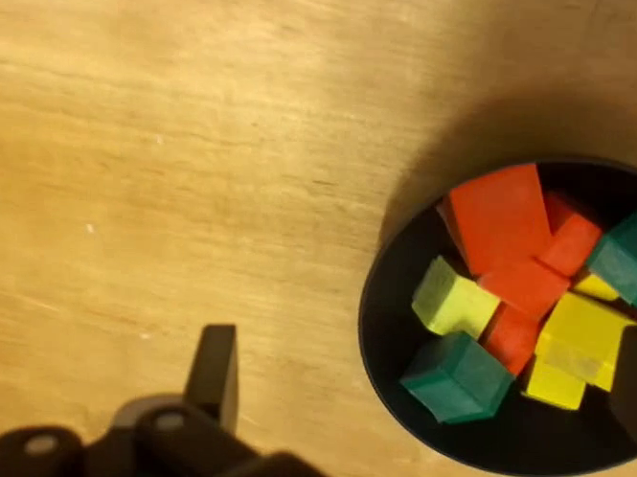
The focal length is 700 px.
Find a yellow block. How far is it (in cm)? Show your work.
Location: (455, 305)
Edge pixels: (420, 282), (484, 329)
Span in the image = √((484 - 420)² + (329 - 282)²) = 79 px
Real span ≈ 4.1 cm
Depth = focal length × real span / span in the image = 700 × 4.1 / 79 = 36.3 cm
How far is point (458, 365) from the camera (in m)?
0.346
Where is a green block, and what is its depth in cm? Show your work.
Location: (455, 379)
Edge pixels: (422, 347), (494, 415)
Span in the image = √((494 - 422)² + (415 - 347)²) = 99 px
Real span ≈ 5.1 cm
Depth = focal length × real span / span in the image = 700 × 5.1 / 99 = 36.1 cm
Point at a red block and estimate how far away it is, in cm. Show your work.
Location: (502, 231)
Edge pixels: (456, 234), (543, 205)
Span in the image = √((543 - 456)² + (234 - 205)²) = 92 px
Real span ≈ 4.1 cm
Depth = focal length × real span / span in the image = 700 × 4.1 / 92 = 31.2 cm
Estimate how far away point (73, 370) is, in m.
0.467
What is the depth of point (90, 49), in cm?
36.8
